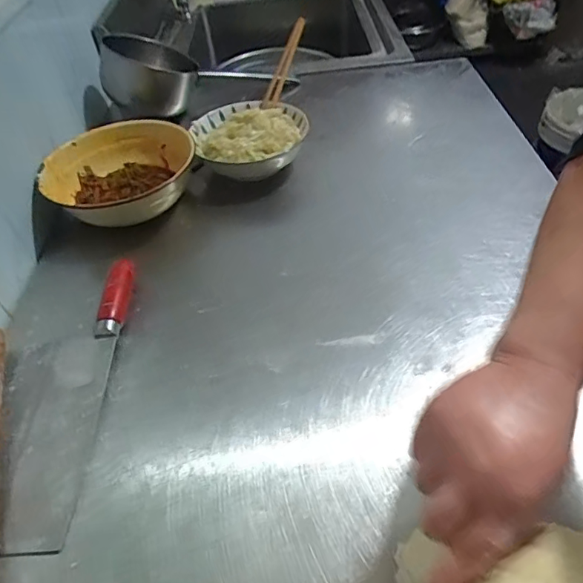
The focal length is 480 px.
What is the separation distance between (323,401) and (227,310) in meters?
0.160

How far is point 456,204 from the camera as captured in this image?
2.181ft

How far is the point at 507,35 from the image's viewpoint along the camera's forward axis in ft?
8.006

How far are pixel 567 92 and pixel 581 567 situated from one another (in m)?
1.786

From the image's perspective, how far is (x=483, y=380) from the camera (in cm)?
26.8

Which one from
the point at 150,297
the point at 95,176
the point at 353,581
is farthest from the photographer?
the point at 95,176

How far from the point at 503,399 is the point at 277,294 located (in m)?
0.339

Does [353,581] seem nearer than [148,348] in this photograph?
Yes

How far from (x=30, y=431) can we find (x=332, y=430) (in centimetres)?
28.5

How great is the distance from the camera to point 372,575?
35.6 cm

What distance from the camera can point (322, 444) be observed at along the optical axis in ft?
1.407

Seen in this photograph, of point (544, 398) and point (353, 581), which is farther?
point (353, 581)

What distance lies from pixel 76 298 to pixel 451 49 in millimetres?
2572

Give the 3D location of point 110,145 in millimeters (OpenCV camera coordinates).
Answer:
(-272, -220, 728)

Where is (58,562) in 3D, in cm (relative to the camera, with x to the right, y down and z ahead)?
(-18.3, 21.4, 38.1)

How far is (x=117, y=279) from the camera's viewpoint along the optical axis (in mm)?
553

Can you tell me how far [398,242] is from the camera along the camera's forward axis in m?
0.600

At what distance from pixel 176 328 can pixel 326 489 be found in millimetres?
241

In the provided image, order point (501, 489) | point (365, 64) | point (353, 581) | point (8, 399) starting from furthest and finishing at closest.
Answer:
point (365, 64)
point (8, 399)
point (353, 581)
point (501, 489)

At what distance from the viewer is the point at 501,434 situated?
24.8cm

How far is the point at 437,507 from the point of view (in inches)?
9.86

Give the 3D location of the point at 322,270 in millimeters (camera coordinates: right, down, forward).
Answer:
(37, -26, 586)

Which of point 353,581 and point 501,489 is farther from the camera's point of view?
point 353,581
